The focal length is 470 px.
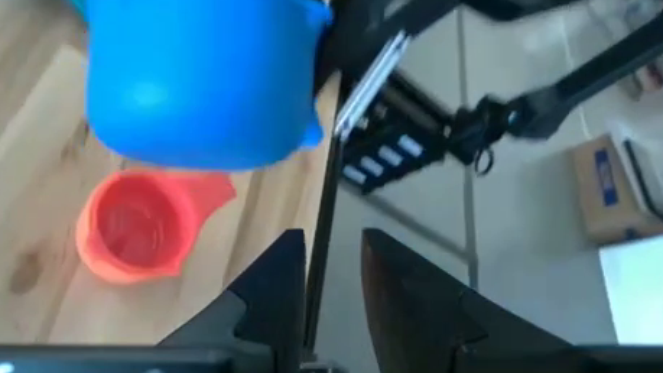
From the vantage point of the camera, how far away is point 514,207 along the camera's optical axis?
9.301ft

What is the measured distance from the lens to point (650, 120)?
4363mm

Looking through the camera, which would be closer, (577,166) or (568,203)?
(568,203)

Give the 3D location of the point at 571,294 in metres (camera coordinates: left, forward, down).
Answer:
(-1.413, 2.897, 0.635)

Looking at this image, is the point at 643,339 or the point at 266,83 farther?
the point at 643,339

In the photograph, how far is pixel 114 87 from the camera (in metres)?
0.121

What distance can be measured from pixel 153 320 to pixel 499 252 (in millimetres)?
2381

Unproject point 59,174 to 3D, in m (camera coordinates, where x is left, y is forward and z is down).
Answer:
(0.224, 0.368, -0.010)

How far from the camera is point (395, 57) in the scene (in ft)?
1.992

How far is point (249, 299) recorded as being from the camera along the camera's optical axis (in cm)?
7.0

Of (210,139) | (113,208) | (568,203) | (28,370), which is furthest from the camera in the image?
(568,203)

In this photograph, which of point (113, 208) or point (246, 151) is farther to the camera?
point (113, 208)

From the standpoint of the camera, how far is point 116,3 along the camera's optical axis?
0.121m

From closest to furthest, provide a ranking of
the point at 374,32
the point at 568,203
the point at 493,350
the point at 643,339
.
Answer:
1. the point at 493,350
2. the point at 374,32
3. the point at 643,339
4. the point at 568,203

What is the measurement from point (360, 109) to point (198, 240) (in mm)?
292

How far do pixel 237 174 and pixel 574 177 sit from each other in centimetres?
371.0

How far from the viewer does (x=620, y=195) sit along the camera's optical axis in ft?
11.091

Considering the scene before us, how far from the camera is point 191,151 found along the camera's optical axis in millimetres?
128

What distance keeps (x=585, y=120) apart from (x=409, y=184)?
2630mm

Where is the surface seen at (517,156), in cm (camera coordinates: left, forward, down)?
(-119.9, 311.8, -19.5)

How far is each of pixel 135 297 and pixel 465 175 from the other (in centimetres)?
237.4

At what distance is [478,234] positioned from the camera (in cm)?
244.9

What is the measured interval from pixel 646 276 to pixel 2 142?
3.665 m
